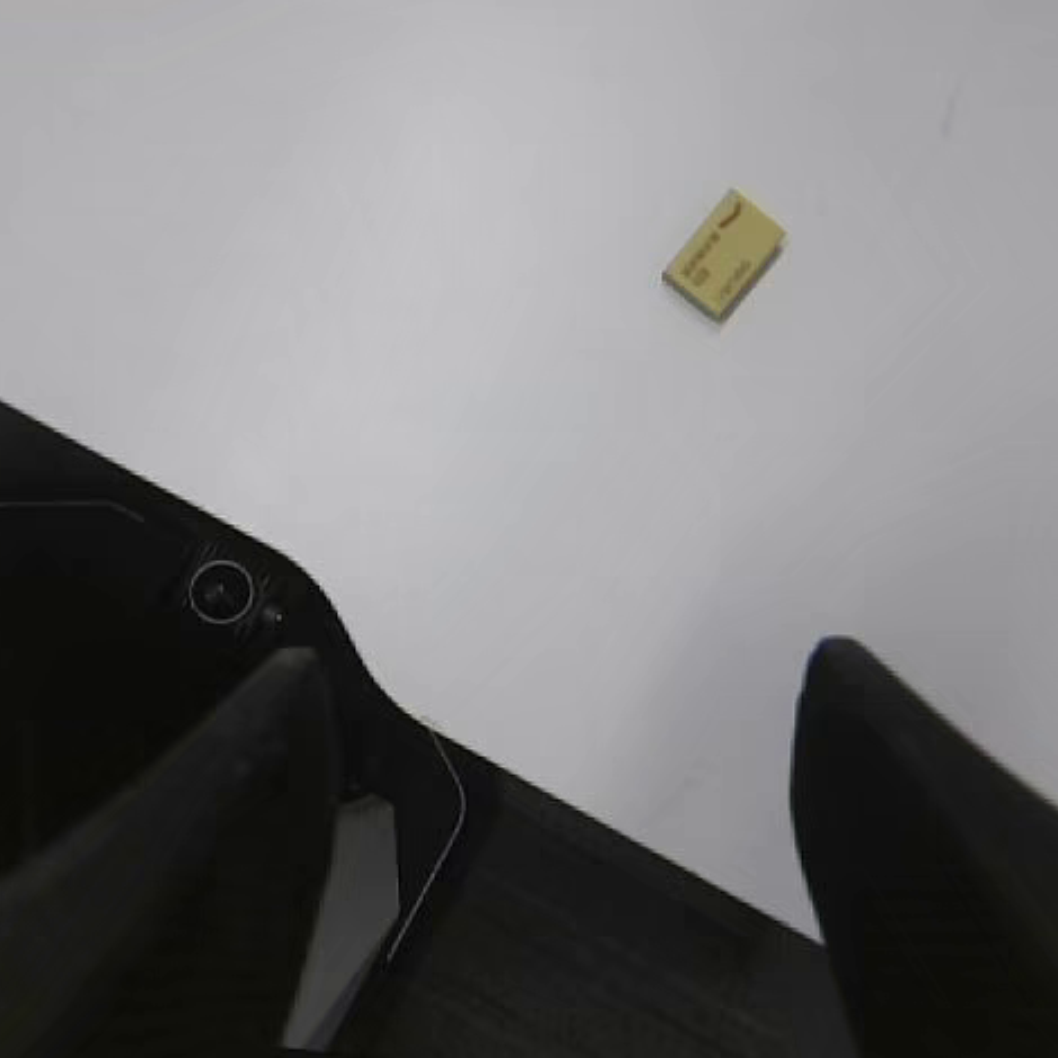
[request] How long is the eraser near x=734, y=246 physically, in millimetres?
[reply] Roughly 34 millimetres.
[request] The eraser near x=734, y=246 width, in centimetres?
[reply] Roughly 2.2 centimetres.
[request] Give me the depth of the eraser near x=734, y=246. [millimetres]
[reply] Roughly 323 millimetres.
